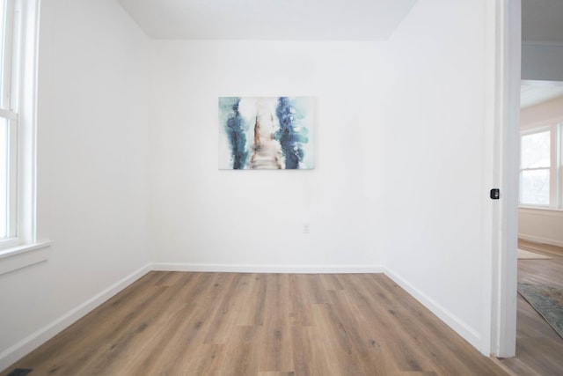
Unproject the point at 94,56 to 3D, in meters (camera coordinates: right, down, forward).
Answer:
(-1.65, -1.15, 2.07)

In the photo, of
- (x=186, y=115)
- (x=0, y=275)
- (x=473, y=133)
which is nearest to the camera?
(x=0, y=275)

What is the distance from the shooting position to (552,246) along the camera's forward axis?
4.45m

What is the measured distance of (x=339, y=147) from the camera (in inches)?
115

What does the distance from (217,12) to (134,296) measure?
2.96m

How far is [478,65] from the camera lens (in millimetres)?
1604

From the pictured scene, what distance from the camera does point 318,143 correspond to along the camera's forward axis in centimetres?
292

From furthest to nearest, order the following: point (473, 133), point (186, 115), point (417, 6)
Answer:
point (186, 115), point (417, 6), point (473, 133)

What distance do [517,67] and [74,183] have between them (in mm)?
3206

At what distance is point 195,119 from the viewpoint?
2.92 m

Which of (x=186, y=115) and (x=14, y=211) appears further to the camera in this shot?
(x=186, y=115)

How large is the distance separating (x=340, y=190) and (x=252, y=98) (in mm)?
1569

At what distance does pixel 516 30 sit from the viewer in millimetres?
1453

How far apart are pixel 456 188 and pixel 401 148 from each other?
88cm

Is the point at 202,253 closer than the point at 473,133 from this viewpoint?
No

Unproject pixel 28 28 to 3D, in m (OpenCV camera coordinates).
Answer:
(-1.67, -1.05, 1.55)

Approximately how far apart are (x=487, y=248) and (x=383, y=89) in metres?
2.12

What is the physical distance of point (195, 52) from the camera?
2904 millimetres

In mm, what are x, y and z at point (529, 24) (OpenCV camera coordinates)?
(2810, -1857, 2672)

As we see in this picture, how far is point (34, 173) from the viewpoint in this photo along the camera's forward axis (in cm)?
155

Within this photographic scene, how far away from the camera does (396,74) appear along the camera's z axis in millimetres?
2662

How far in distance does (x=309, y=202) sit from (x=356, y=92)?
1485 millimetres

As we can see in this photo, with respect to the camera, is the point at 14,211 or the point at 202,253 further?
the point at 202,253
